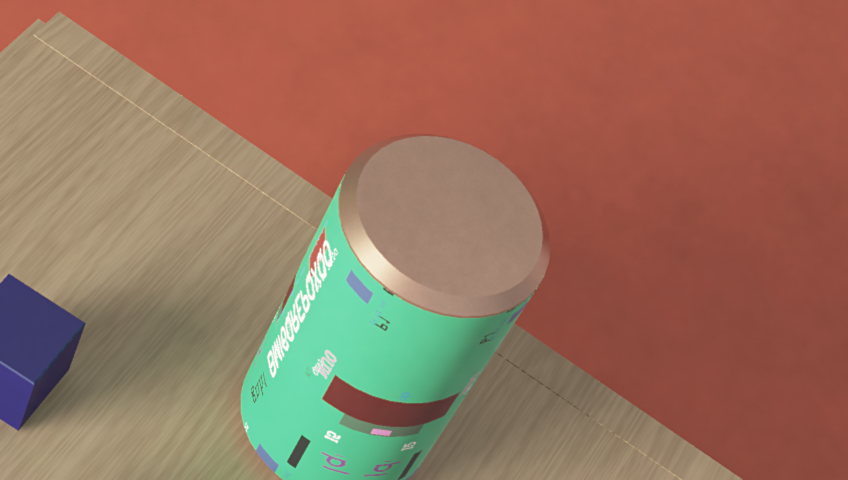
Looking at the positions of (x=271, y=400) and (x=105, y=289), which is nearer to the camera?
(x=271, y=400)

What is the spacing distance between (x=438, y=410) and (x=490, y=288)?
0.200 ft

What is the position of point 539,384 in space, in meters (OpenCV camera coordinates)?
(0.041, 0.052, 0.723)

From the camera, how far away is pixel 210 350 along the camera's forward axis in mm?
685

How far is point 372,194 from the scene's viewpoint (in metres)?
0.586

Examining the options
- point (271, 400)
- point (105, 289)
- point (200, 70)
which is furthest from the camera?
point (200, 70)

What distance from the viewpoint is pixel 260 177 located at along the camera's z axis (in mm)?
735

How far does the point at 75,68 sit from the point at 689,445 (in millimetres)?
262

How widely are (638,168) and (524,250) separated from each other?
1.907 feet

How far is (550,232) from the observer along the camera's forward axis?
3.655ft

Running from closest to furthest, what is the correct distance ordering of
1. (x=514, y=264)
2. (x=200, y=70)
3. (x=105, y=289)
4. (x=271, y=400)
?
(x=514, y=264), (x=271, y=400), (x=105, y=289), (x=200, y=70)

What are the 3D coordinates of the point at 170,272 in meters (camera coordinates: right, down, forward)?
(-0.088, 0.011, 0.698)

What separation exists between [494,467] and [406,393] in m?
0.097

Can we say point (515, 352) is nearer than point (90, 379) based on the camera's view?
No

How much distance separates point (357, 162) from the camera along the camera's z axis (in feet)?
1.953

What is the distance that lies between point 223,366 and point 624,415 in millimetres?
148

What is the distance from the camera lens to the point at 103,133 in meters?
0.724

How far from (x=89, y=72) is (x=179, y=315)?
0.107 metres

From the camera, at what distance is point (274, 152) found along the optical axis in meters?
1.082

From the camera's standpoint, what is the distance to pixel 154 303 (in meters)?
0.689

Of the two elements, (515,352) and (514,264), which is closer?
(514,264)

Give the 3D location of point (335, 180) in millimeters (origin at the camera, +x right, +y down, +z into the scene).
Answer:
(-48, -32, 1085)

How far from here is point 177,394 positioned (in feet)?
2.200
